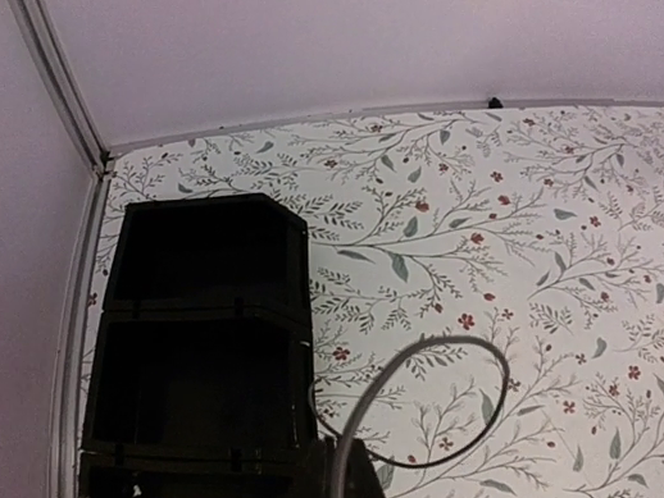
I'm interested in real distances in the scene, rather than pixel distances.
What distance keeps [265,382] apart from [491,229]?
0.299 metres

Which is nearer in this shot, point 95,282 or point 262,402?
point 262,402

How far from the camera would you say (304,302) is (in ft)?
1.302

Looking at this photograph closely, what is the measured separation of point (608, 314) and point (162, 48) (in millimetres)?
620

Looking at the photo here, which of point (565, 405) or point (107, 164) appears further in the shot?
point (107, 164)

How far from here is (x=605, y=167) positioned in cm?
54.2

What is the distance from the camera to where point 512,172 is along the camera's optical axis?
532 millimetres

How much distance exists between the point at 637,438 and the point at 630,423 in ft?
0.061

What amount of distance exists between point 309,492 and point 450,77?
634mm

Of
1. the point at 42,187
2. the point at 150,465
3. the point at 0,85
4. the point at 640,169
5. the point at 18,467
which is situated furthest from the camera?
the point at 640,169

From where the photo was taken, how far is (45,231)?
17.74 inches

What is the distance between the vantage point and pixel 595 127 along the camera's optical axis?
594 millimetres

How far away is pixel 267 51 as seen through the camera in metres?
0.524

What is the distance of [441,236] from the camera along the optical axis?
47.7 cm

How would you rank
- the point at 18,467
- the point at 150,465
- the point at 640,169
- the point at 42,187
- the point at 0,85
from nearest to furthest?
the point at 150,465 → the point at 18,467 → the point at 0,85 → the point at 42,187 → the point at 640,169

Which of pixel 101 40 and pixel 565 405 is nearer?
pixel 565 405

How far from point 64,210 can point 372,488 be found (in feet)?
1.870

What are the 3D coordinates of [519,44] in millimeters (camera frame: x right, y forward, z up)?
(280, 559, 303)

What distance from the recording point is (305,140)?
1.862 feet

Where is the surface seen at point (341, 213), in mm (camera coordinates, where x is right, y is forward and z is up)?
(11, 496, 41)

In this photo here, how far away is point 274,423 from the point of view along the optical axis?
1.177 ft

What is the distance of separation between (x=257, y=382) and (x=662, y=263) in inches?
19.77

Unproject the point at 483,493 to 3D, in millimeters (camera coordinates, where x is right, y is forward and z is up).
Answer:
(130, 322, -212)
